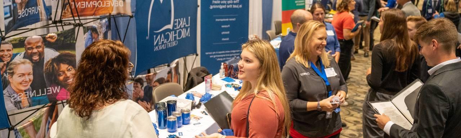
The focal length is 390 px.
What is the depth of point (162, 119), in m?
2.730
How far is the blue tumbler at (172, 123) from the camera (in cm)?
269.3
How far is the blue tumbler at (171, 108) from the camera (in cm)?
285.4
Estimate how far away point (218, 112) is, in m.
2.699
